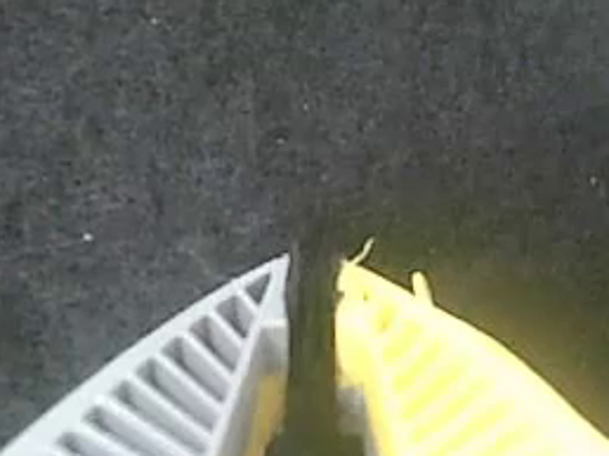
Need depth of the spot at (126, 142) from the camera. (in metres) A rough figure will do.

Around 0.16 metres.

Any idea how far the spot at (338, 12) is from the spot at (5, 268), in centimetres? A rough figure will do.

Around 6 centimetres.

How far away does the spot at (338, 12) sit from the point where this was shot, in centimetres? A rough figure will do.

Around 16 centimetres.

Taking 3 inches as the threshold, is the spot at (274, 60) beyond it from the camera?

Yep.

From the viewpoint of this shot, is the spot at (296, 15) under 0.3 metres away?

Yep.

